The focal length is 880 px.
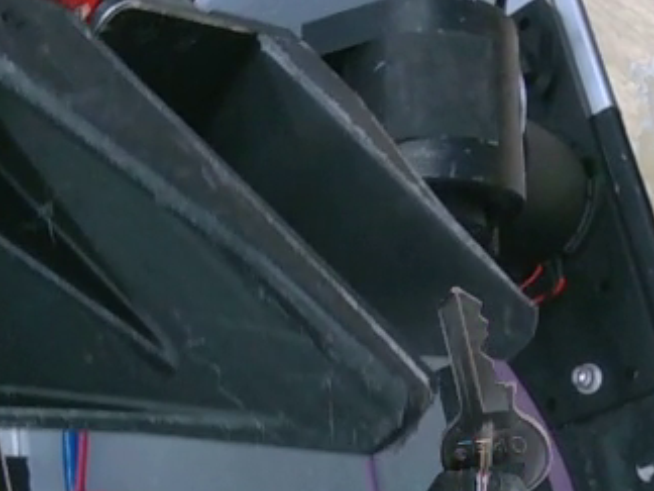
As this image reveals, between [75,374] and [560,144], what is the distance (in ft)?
0.903

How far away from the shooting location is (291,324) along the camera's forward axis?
0.114 metres

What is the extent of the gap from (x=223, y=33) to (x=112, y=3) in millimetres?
29

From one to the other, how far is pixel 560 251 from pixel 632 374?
63mm

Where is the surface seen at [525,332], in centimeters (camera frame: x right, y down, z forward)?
(3.8, 1.6, 16.3)

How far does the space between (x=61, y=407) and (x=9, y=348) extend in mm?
13

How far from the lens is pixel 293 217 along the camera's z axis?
0.178m

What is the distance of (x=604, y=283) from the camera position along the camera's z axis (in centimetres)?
37.0

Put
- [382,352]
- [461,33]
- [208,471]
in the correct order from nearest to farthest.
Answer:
[382,352] → [461,33] → [208,471]

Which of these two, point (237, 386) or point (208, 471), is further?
point (208, 471)

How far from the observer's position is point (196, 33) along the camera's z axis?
0.165 m

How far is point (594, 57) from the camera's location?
1.335 ft

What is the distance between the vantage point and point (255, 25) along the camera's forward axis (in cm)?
18.3

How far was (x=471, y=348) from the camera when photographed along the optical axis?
0.469 ft

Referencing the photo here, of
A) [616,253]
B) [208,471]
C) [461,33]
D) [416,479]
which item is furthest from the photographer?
[208,471]

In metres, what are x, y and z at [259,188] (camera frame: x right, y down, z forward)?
(-0.012, -0.011, 0.180)

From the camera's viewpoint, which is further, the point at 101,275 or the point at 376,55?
the point at 376,55

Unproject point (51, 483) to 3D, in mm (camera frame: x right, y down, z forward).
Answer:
(-192, 170, 651)

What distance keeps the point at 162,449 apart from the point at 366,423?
0.482 metres

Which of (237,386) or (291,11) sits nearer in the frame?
(237,386)

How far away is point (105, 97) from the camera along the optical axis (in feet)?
0.391

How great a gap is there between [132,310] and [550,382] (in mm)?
288

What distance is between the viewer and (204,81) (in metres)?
0.175
